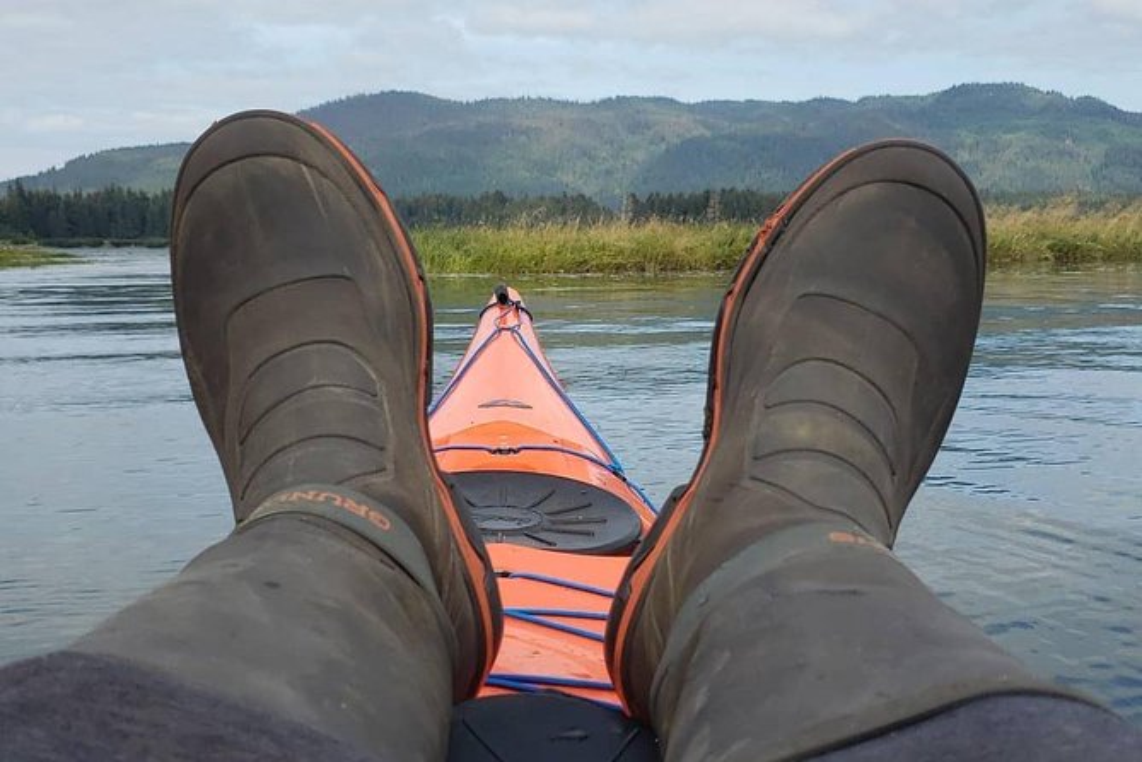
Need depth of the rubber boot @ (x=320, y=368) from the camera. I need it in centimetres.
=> 94.2 centimetres
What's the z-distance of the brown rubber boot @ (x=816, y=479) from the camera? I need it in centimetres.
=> 85.4 centimetres
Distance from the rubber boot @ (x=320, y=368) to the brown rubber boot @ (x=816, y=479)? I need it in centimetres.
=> 24.6 centimetres
